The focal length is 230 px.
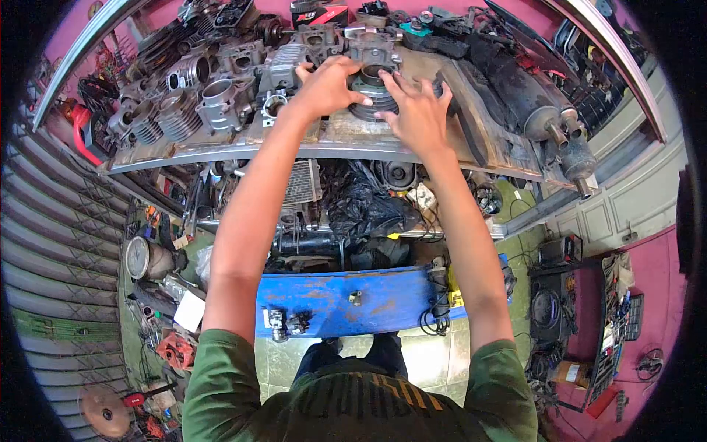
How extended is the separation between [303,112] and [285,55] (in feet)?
0.61

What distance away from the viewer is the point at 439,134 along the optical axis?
310 mm

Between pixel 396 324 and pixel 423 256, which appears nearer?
pixel 396 324

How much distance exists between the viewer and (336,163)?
36.87 inches

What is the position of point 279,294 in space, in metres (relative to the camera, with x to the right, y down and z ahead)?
(-0.278, 0.297, 0.875)

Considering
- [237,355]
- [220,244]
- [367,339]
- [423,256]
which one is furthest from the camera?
[367,339]

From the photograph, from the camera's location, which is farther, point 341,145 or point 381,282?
point 381,282

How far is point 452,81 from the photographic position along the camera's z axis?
38.7cm

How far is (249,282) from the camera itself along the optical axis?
10.74 inches

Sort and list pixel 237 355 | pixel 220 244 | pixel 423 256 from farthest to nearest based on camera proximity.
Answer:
pixel 423 256 → pixel 220 244 → pixel 237 355

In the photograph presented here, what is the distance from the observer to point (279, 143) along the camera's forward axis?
0.905ft

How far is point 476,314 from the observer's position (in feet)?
0.90

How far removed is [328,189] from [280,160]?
605mm

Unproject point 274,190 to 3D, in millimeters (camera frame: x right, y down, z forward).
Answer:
(-96, -42, 288)

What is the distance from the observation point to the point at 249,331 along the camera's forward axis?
257 mm

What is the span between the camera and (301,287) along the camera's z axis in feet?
2.91

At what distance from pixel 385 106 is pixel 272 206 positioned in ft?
0.83

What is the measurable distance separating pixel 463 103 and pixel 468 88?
170 mm

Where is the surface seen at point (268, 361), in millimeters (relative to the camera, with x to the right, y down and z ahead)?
(-496, 879, 1180)

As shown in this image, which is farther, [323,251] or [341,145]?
[323,251]

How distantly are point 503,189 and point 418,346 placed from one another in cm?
140.4

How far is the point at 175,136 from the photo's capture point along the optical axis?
37.8 centimetres

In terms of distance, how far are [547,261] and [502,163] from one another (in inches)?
61.32
